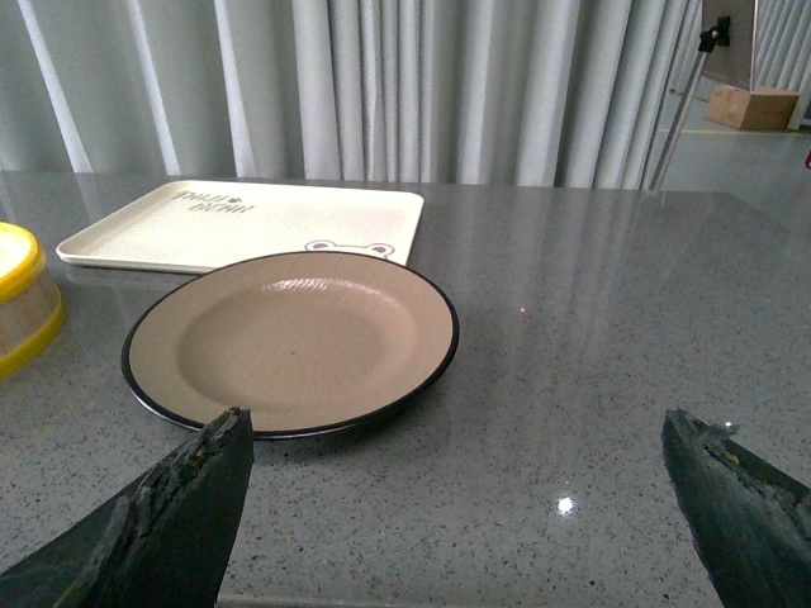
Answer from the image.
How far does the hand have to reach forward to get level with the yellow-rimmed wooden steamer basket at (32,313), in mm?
255 millimetres or so.

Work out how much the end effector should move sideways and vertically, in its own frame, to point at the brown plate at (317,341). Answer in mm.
You'd move 76 millimetres left and 143 millimetres down.

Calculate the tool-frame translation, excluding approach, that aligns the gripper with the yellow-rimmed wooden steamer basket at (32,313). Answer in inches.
Shift 11.7 inches left and 4.9 inches down.

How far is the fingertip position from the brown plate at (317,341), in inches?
Looks like 11.6 inches.

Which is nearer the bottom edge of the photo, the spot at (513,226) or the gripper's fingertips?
The gripper's fingertips are closer to the bottom edge than the spot at (513,226).

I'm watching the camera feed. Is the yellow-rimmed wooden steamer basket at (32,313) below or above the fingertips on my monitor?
The yellow-rimmed wooden steamer basket at (32,313) appears above the fingertips in the photo.

